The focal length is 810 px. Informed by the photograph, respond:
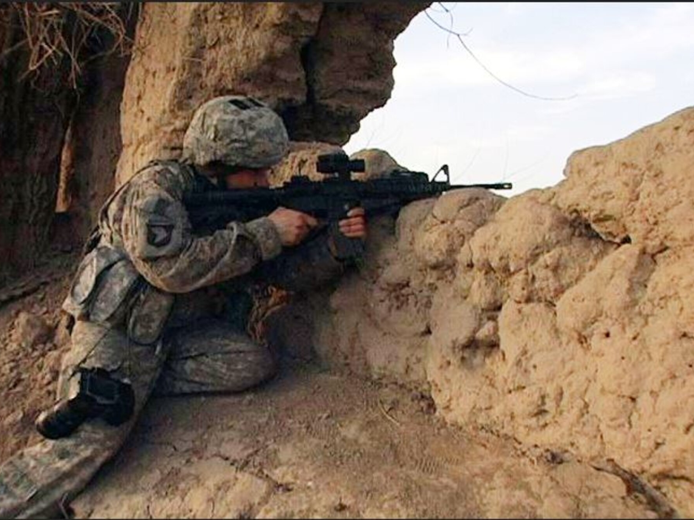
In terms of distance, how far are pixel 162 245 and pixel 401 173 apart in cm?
126

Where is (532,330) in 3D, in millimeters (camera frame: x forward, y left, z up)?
(3372, -772, -292)

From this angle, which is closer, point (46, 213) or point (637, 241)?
point (637, 241)

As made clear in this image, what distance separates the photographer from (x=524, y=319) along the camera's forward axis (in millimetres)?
3421

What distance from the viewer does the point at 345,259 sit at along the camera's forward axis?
4004 millimetres

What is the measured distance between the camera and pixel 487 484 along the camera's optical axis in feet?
10.4

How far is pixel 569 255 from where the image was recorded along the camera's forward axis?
329cm

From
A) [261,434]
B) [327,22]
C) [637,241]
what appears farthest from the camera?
[327,22]

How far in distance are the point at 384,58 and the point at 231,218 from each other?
80.6 inches

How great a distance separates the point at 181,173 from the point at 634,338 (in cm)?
224

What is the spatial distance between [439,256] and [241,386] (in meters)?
1.22

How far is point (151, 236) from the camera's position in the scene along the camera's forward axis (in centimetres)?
373

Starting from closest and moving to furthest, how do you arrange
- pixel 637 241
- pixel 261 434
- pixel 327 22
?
pixel 637 241
pixel 261 434
pixel 327 22

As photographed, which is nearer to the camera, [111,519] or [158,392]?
[111,519]

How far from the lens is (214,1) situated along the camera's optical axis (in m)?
4.87

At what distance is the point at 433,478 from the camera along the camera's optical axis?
326cm

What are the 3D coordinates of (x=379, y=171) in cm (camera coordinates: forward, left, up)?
(436, -18, 48)

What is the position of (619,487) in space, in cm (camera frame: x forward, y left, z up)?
(295, -99, -83)

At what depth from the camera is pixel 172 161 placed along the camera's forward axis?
4.06 m

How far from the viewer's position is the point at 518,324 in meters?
3.43

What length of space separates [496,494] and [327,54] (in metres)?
3.25

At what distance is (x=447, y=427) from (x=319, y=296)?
1092 mm

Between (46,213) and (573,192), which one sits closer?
(573,192)
